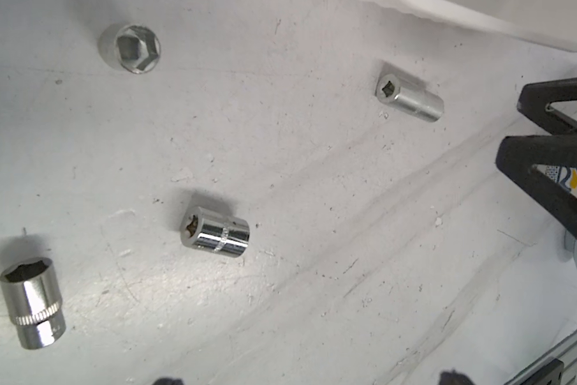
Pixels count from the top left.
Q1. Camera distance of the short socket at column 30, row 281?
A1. Approximately 142 millimeters.

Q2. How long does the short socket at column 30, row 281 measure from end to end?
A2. 28 millimeters end to end.

